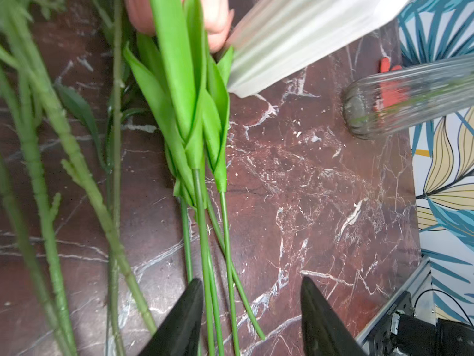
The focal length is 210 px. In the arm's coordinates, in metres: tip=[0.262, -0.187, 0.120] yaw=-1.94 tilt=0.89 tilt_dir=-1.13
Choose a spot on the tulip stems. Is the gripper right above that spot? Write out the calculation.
Tulip stems: pixel (202, 232)
Where the gripper would land: (167, 243)
Gap right in the picture ≈ 0.009 m
Gap up in the picture ≈ 0.012 m
Picture right, in the arm's axes = (cos(yaw), sin(yaw)) = (cos(-1.94), sin(-1.94)) = (-0.361, -0.933)
Picture up, in the arm's axes = (-sin(yaw), cos(yaw)) = (0.933, -0.361)
Move = gap right × picture right + gap up × picture up = 0.009 × (-0.361, -0.933) + 0.012 × (0.933, -0.361) = (0.008, -0.013) m
New position = tip + move = (0.262, -0.187) + (0.008, -0.013) = (0.270, -0.200) m
Distance to move = √(0.008² + (-0.013)²) = 0.015 m
Lined up (within 0.02 m)? 0.015 < 0.02, so yes
